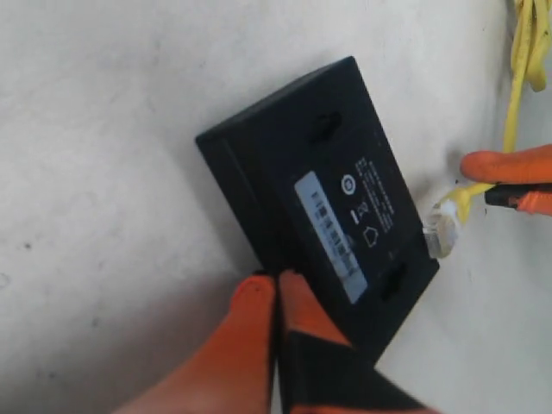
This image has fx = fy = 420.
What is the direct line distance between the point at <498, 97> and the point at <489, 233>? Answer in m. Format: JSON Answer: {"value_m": 0.083}
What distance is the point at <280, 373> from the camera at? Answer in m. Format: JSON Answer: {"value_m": 0.101}
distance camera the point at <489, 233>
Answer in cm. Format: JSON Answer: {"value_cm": 22.9}
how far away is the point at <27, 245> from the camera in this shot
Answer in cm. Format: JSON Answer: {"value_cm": 8.7}
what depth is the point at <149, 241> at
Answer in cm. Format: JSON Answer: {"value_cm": 10.4}
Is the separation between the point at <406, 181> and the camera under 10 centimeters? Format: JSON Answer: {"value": false}
